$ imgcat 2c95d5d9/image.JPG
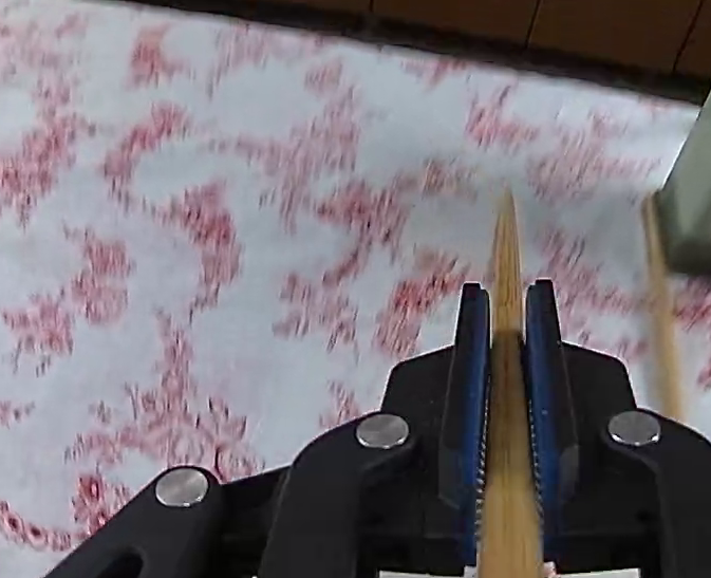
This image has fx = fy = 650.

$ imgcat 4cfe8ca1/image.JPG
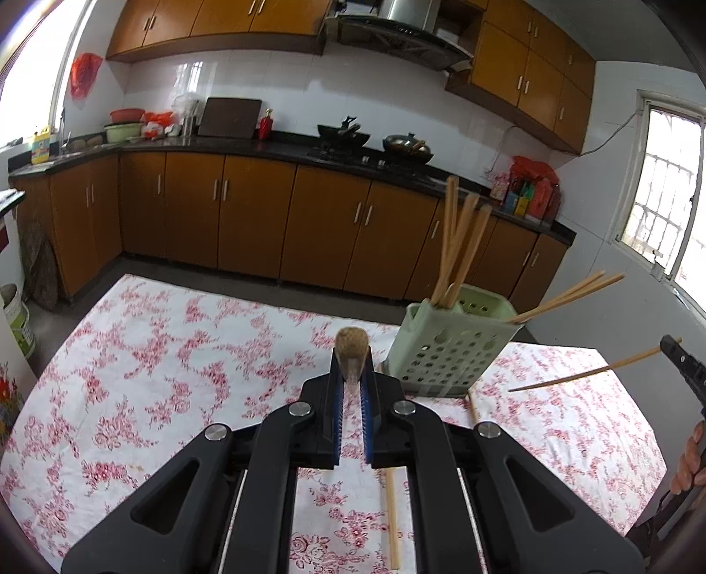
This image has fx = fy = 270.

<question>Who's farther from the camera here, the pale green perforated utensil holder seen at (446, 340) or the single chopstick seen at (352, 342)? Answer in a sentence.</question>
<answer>The pale green perforated utensil holder is the more distant one.</answer>
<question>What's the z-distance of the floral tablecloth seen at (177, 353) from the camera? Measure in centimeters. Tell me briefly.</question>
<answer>Somewhere near 28.1 cm.</answer>
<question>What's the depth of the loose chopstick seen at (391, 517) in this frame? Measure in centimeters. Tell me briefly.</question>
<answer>About 18.3 cm.</answer>
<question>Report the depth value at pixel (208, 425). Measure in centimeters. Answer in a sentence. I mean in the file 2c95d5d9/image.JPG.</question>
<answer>I'd say 22.2 cm.</answer>
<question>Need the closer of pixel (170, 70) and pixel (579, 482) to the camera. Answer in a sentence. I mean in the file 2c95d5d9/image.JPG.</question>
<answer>The nearer one is pixel (579, 482).</answer>
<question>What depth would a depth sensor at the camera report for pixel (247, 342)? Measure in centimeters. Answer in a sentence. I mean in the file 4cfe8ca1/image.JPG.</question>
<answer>It's roughly 33.3 cm from the lens.</answer>
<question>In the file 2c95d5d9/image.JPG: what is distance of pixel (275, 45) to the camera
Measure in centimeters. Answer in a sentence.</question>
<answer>It's roughly 34.8 cm from the lens.</answer>
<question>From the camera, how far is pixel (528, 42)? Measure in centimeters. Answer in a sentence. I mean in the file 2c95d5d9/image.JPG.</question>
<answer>Its depth is about 138.9 cm.</answer>
